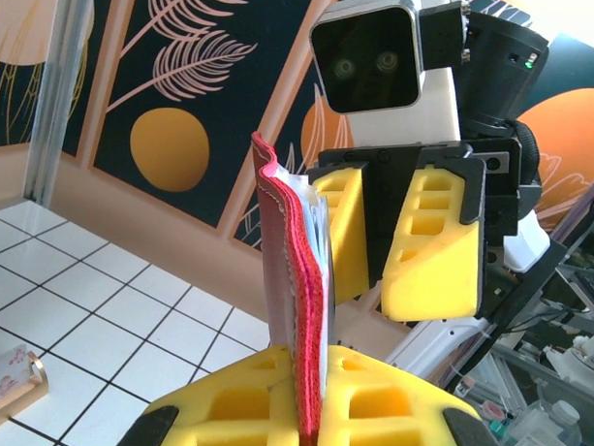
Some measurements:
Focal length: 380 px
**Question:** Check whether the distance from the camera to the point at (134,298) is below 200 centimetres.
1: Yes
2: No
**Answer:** 1

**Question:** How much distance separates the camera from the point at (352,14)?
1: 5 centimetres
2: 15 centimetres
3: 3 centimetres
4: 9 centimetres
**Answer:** 2

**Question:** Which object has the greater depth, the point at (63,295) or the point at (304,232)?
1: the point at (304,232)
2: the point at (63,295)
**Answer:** 2

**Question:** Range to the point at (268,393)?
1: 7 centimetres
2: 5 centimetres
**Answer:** 1

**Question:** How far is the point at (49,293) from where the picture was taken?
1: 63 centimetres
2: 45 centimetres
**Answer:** 1

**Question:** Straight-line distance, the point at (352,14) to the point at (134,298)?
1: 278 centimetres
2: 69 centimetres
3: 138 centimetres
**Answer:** 2

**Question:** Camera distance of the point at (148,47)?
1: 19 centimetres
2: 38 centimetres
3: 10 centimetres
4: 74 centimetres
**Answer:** 4

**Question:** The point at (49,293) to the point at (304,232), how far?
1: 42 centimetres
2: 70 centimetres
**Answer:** 2

